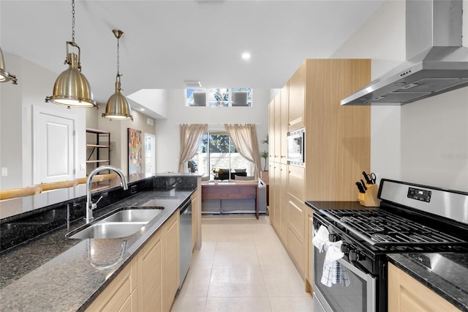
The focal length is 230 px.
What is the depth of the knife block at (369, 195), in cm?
186.8
